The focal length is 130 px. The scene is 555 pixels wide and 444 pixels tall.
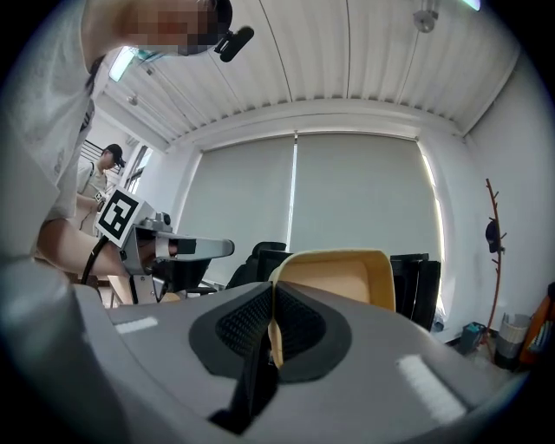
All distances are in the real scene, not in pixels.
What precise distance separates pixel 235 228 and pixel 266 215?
0.403 metres

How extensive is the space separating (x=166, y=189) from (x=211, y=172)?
904 millimetres

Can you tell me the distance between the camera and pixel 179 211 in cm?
176.3

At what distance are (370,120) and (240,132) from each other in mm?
1704

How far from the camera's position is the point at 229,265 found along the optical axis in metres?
1.402

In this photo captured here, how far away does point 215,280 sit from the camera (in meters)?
1.402

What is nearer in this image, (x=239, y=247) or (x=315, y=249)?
(x=315, y=249)

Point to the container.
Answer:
(339,276)

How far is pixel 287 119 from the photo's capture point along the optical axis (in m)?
1.429

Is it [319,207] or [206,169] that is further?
[206,169]

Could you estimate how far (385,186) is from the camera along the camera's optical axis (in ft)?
3.679

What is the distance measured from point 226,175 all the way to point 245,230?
0.849 metres

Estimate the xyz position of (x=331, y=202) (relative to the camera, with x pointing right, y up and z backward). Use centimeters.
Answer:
(55.8, 17.1, -126.0)

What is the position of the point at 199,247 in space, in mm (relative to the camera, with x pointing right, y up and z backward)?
(-97, -35, -150)

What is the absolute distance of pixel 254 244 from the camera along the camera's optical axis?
1.382m

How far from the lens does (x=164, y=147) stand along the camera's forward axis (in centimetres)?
206.5

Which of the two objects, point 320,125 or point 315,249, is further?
point 320,125

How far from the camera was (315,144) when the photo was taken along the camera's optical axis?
1.457m
